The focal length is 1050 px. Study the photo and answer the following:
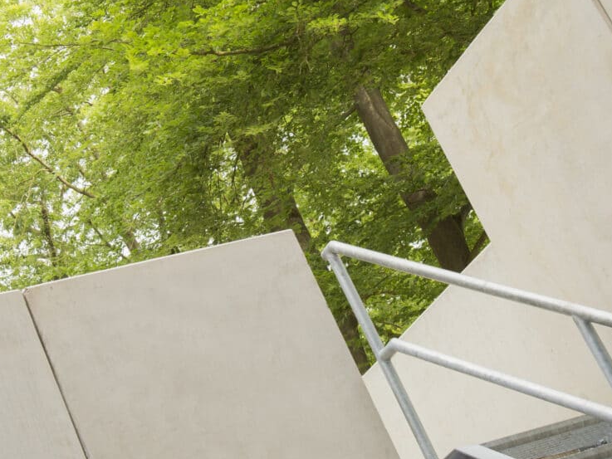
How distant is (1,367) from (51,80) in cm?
983

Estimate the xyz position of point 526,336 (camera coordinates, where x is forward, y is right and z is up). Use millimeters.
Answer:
(6108, 1250, -605)

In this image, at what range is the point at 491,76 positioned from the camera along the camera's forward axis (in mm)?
5712

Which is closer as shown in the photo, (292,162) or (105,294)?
(105,294)

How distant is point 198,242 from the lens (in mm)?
12122

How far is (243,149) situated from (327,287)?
265cm

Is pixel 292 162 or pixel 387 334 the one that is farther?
pixel 387 334

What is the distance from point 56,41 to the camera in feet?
43.8

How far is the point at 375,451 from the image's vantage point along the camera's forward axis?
396 centimetres

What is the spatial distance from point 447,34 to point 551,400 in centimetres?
784

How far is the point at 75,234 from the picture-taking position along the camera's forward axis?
56.8 ft

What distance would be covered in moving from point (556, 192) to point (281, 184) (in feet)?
21.9

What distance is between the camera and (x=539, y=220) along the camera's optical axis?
5668 mm

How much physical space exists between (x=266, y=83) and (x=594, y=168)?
6341 millimetres

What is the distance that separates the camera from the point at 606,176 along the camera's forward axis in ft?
16.5

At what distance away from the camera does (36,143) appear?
58.3ft

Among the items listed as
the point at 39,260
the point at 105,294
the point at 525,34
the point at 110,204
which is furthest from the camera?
the point at 39,260

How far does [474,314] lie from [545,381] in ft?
2.19

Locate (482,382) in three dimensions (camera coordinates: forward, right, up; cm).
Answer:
(660, 108, -93)

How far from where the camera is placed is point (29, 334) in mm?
3585

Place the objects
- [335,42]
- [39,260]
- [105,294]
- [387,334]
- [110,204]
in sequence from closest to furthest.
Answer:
[105,294]
[335,42]
[110,204]
[387,334]
[39,260]

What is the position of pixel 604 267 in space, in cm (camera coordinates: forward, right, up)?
(526, 146, -18)

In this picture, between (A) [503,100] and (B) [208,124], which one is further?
(B) [208,124]
